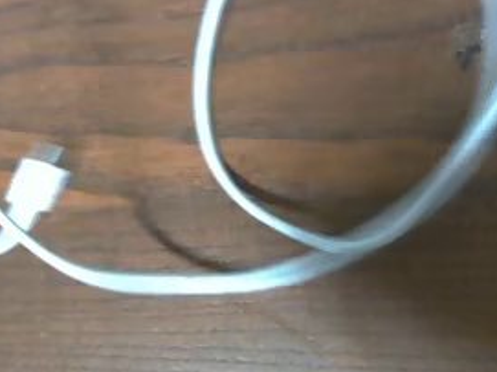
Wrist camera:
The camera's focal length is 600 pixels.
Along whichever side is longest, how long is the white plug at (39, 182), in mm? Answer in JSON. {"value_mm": 30}
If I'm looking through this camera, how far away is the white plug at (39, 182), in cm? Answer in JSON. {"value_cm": 20.8}
